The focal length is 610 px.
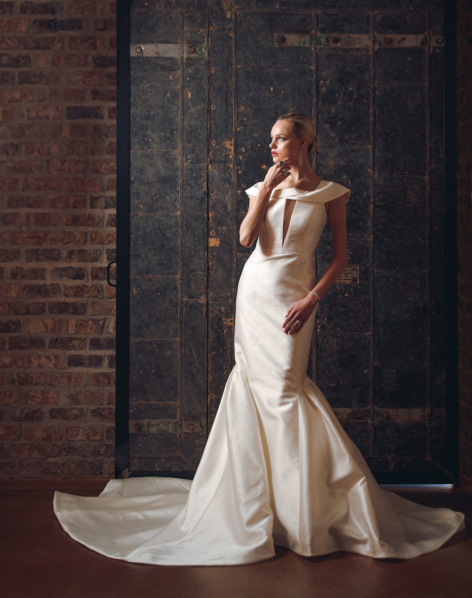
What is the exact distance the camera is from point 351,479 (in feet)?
9.68

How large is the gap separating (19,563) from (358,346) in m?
2.33

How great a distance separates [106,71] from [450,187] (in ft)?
7.76

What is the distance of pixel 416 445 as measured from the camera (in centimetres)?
404

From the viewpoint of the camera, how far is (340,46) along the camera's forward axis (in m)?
3.91

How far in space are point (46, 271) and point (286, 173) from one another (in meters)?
1.88

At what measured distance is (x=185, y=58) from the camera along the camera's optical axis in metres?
3.92

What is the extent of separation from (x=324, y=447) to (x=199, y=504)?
2.31 ft

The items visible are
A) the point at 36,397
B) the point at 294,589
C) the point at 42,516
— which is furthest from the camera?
the point at 36,397

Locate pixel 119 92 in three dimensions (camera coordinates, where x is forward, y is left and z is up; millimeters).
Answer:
(3955, 750, 1328)

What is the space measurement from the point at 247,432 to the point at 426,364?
1570 mm

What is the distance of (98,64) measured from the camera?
4.02 metres

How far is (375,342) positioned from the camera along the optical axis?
13.1 feet

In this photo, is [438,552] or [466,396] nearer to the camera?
[438,552]

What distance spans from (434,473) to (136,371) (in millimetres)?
2070

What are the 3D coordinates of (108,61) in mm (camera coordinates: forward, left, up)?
(4016, 836, 1552)

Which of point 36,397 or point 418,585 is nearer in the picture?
point 418,585

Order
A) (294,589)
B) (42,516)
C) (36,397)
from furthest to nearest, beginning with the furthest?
(36,397), (42,516), (294,589)

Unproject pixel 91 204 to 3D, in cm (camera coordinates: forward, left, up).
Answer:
(407, 96, 63)

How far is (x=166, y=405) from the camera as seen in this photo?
4.04 m

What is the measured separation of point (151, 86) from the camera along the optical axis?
3947 millimetres

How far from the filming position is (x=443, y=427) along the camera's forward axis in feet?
13.2

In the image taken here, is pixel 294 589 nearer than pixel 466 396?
Yes
